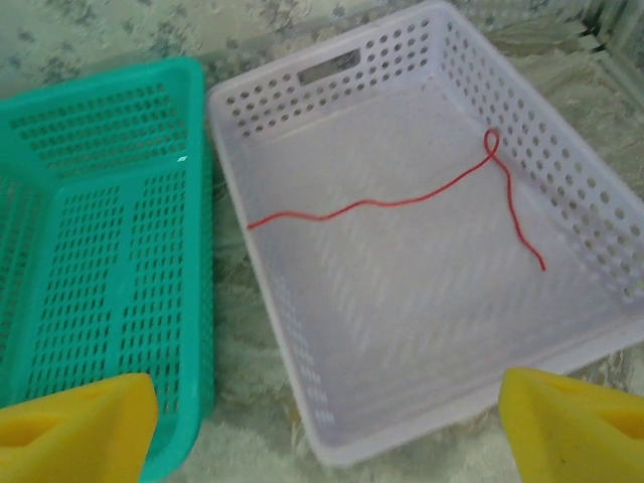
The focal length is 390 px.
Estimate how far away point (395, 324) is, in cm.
32.5
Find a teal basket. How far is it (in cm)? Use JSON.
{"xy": [106, 163], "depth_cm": 44.2}
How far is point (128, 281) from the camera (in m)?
0.39
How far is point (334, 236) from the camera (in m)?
0.37
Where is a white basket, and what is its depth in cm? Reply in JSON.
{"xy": [404, 309], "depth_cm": 32.9}
